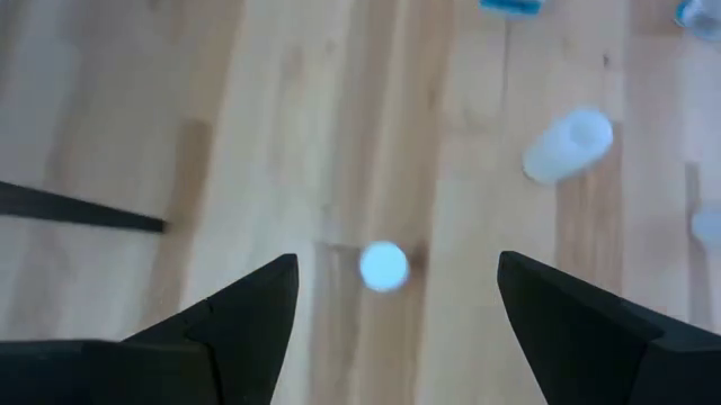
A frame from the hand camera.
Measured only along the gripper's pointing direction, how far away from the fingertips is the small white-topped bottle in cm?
approx. 8.1 centimeters
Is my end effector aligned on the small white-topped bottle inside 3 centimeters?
no
